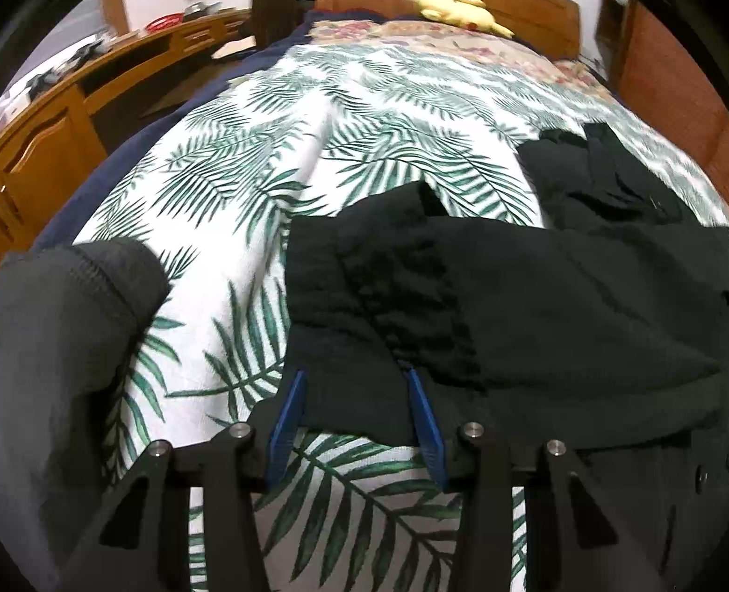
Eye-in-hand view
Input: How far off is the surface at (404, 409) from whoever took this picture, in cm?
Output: approximately 10.7 centimetres
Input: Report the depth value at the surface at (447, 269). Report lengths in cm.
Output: approximately 11.3 centimetres
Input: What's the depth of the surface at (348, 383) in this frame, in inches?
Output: approximately 4.4 inches
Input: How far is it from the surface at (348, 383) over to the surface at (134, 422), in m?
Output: approximately 0.096 metres
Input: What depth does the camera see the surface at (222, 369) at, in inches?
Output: approximately 4.3 inches
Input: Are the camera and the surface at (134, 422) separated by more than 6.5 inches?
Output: no
